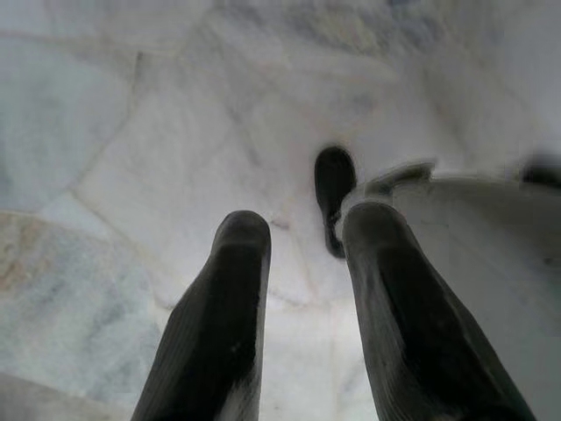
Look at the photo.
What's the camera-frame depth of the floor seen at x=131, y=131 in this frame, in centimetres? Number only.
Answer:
63.1
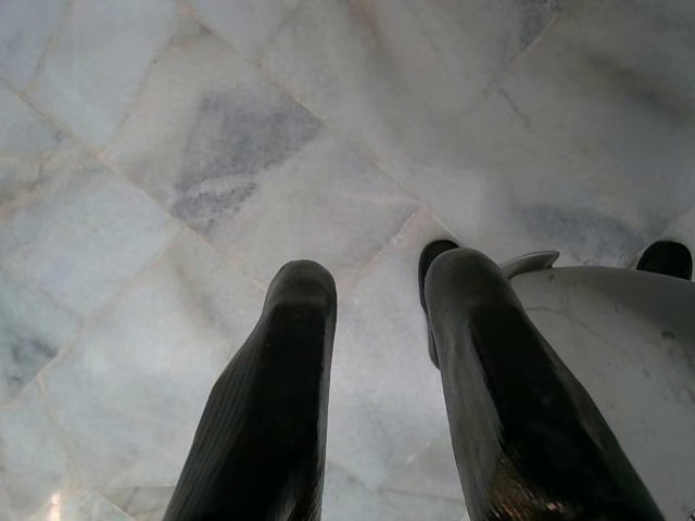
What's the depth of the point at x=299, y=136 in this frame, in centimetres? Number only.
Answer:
64.1
